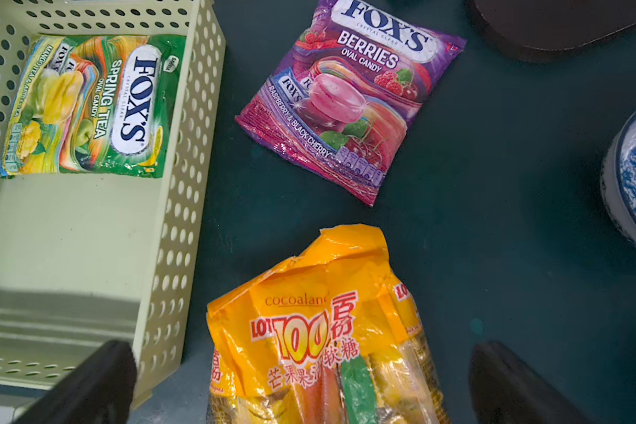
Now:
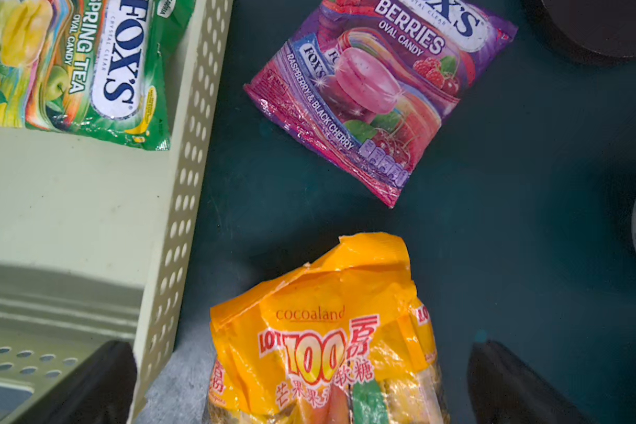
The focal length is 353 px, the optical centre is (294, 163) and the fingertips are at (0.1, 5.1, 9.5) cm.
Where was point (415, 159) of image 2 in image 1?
[388, 159]
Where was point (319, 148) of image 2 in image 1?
[302, 161]
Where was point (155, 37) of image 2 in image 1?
[161, 87]
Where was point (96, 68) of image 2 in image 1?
[115, 116]
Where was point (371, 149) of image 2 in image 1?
[345, 155]
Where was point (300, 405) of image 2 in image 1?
[294, 391]
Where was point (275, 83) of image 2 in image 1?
[260, 111]
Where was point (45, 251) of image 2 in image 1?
[72, 277]
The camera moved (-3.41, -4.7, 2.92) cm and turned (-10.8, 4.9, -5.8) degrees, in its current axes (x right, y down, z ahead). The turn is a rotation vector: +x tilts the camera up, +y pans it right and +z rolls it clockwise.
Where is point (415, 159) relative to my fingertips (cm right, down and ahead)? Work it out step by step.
Match in image 1: (388, 159)
Lens distortion: small
Corrected for the turn = (388, 159) rotated by (10.8, -4.9, 5.8) degrees = (361, 100)
Disparity in y = 100 - 159 = -59 px
Pixels from centre = 100 - 163 = -63 px
Depth = (focal length × move down - pixels from centre × move ahead) / disparity = (353 × (-4.7) - (-63) × 2.92) / (-59) = (-1659.1 - (-183.96)) / (-59) = -1475.14 / (-59) = 25.0 cm
Right of the camera = (x - centre x) × depth / focal length = (415 - 294) × 25.0 / 353 = 8.6 cm
Down from the camera = (y - centre y) × depth / focal length = (159 - 163) × 25.0 / 353 = -0.3 cm
From the fingertips = (right, down, depth) - fingertips = (8.6, -0.3, 25.0) - (0.1, 5.1, 9.5) = (8.5, -5.4, 15.5) cm
If I closed now, would that point be between the fingertips? no
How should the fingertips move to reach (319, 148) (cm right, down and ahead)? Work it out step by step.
Match in image 1: (302, 161)
Lens distortion: small
Corrected for the turn = (302, 161) rotated by (10.8, -4.9, 5.8) degrees = (275, 93)
Disparity in y = 93 - 148 = -55 px
Pixels from centre = 93 - 163 = -70 px
Depth = (focal length × move down - pixels from centre × move ahead) / disparity = (353 × (-4.7) - (-70) × 2.92) / (-55) = (-1659.1 - (-204.4)) / (-55) = -1454.7 / (-55) = 26.4 cm
Right of the camera = (x - centre x) × depth / focal length = (319 - 294) × 26.4 / 353 = 1.9 cm
Down from the camera = (y - centre y) × depth / focal length = (148 - 163) × 26.4 / 353 = -1.1 cm
From the fingertips = (right, down, depth) - fingertips = (1.9, -1.1, 26.4) - (0.1, 5.1, 9.5) = (1.8, -6.2, 16.9) cm
If I closed now, would that point be between the fingertips? no
